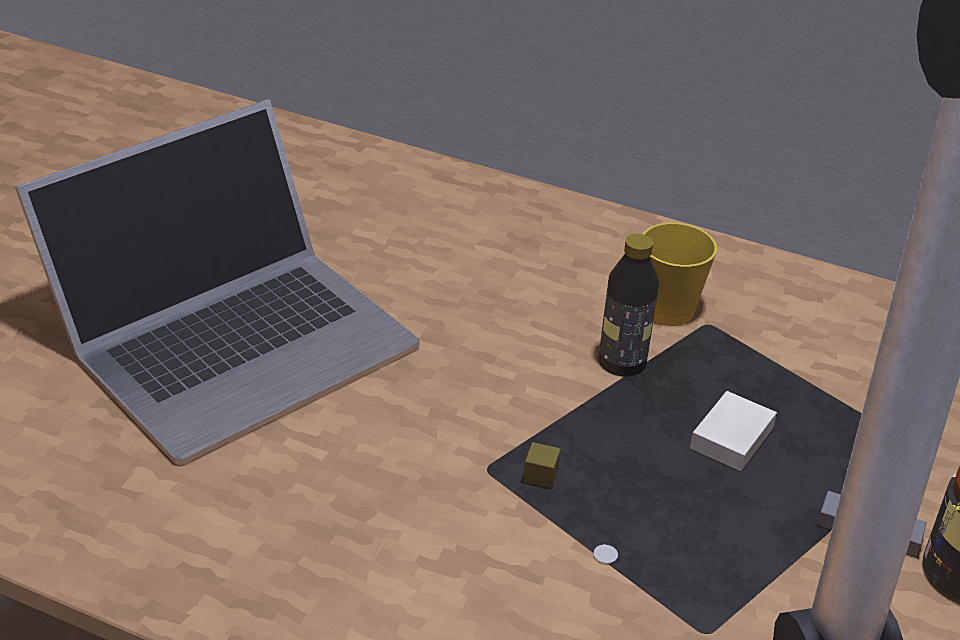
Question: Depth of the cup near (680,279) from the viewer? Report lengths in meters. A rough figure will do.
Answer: That's 1.6 m.

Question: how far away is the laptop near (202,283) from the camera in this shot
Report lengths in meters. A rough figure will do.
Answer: Its depth is about 1.6 m.

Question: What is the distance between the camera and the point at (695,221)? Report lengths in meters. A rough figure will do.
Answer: Approximately 2.9 m.

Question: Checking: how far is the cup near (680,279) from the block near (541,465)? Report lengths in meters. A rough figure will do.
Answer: Approximately 0.3 m.

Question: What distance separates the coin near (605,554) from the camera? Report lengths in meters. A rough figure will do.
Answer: Roughly 1.4 m from the viewpoint.

